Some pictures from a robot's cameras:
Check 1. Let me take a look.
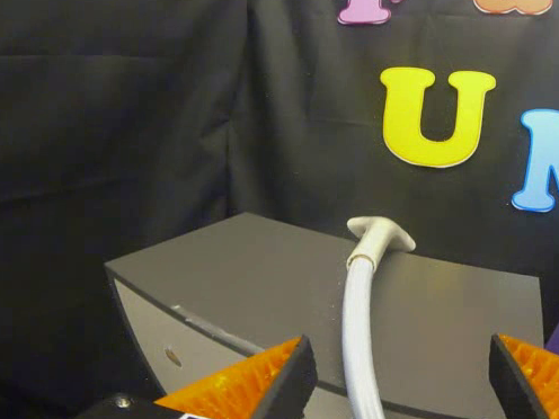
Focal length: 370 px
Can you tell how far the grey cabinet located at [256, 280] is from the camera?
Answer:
Its depth is about 451 mm.
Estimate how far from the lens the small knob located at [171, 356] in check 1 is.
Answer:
I'd estimate 438 mm.
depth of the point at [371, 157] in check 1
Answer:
Its depth is about 960 mm.
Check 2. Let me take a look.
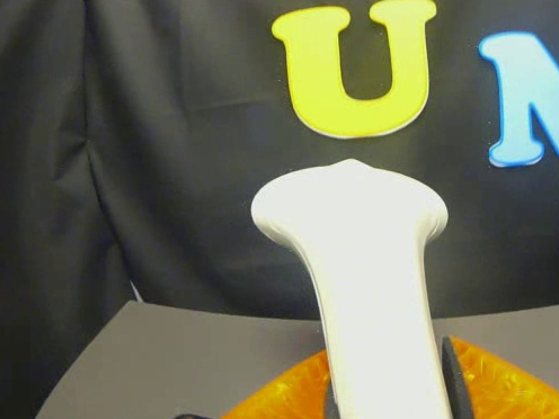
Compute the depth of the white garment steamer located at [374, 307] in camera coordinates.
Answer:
It's 117 mm away.
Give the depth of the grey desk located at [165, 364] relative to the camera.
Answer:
It's 284 mm away.
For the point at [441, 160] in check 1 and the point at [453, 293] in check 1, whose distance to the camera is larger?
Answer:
Probably the point at [441, 160] in check 1.
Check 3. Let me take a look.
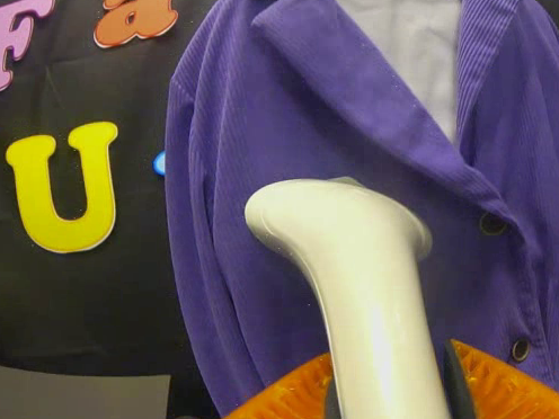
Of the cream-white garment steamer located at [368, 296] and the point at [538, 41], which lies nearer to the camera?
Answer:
That's the cream-white garment steamer located at [368, 296].
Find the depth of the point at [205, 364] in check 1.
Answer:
About 390 mm.
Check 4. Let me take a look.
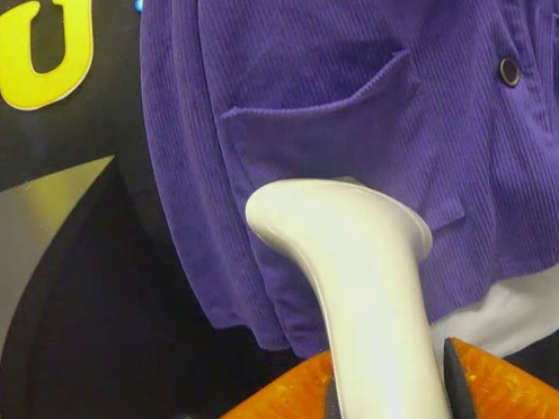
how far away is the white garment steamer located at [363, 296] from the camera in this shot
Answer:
Depth: 121 mm.
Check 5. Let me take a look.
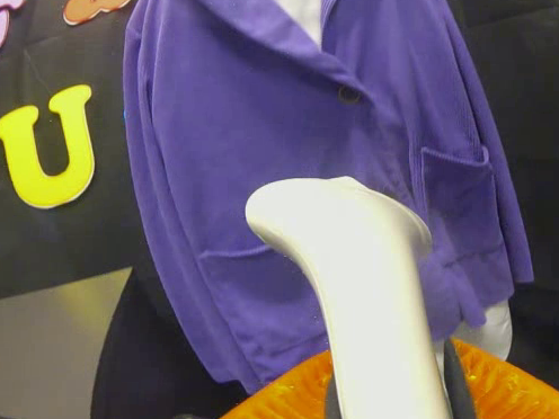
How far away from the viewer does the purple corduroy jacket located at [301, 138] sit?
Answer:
That's 330 mm.
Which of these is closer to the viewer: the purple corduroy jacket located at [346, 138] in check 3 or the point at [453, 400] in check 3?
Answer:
The point at [453, 400] in check 3 is closest.
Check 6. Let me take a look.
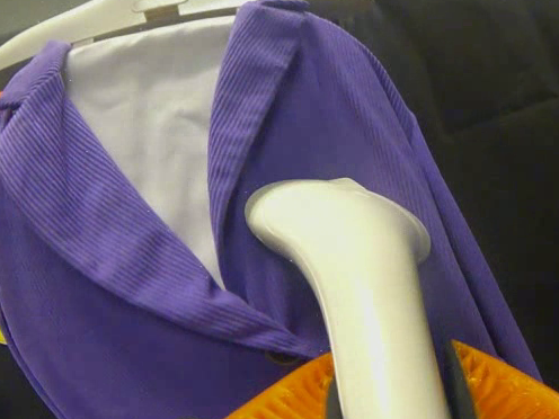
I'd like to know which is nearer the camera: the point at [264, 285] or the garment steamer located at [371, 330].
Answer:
The garment steamer located at [371, 330] is the nearer one.
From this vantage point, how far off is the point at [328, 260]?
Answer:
Depth: 136 mm.
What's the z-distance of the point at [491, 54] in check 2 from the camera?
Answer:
Maybe 542 mm.
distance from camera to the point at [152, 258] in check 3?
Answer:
Roughly 783 mm from the viewpoint.
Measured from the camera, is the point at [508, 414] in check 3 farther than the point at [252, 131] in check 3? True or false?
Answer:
False.
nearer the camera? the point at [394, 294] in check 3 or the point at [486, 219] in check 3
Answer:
It looks like the point at [394, 294] in check 3 is nearer.
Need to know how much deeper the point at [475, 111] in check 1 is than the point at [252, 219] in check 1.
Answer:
Depth difference is 152 mm.
